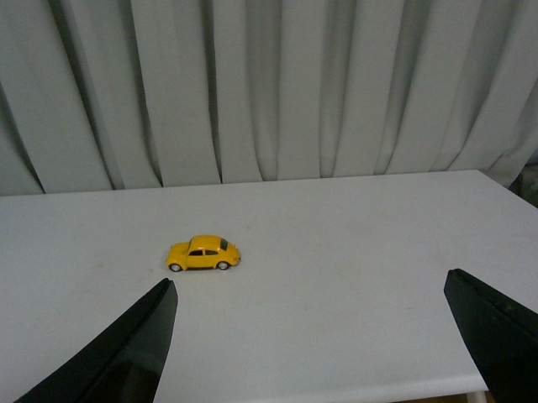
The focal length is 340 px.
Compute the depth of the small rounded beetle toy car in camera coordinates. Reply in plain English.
The distance from the camera to the small rounded beetle toy car is 467 millimetres.
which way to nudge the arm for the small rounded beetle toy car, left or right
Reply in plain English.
With respect to the fingers, the small rounded beetle toy car is located on the left.
